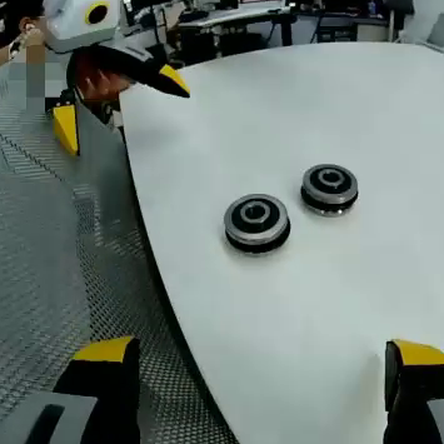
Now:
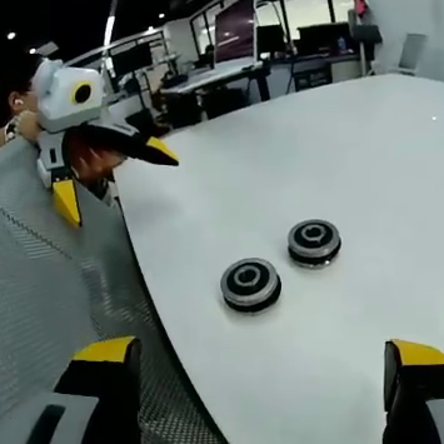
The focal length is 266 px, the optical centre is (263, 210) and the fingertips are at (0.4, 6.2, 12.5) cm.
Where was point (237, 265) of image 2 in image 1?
[244, 199]
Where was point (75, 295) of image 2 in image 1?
[64, 220]
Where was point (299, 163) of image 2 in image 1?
[319, 109]
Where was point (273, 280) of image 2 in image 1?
[282, 221]
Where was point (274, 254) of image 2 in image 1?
[285, 194]
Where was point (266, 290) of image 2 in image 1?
[273, 231]
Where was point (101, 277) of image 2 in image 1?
[95, 204]
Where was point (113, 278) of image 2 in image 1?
[107, 207]
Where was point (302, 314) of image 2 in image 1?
[309, 263]
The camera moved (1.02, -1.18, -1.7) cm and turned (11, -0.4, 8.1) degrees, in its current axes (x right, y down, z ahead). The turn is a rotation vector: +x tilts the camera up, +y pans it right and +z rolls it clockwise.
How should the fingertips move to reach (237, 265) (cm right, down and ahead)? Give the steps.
Match in image 1: (244, 199)
Lens distortion: too large to triangulate
Depth by eye ≈ 19.9 cm
Right of the camera = (x − centre x) × depth ÷ focal length = (237 − 263) × 19.9 ÷ 266 = -1.9 cm
Down from the camera = (y − centre y) × depth ÷ focal length = (265 − 210) × 19.9 ÷ 266 = 4.1 cm
Offset = (right, down, depth) − fingertips = (-1.9, 4.1, 19.9) − (0.4, 6.2, 12.5) = (-2.3, -2.1, 7.4) cm
Between the fingers? no
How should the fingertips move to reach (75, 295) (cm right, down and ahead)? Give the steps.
Match in image 1: (64, 220)
Lens distortion: too large to triangulate
Depth by eye ≈ 17.1 cm
Right of the camera ≈ -15.5 cm
Down from the camera ≈ 7.0 cm
Offset = (right, down, depth) − fingertips = (-15.5, 7.0, 17.1) − (0.4, 6.2, 12.5) = (-15.9, 0.8, 4.6) cm
Between the fingers? no
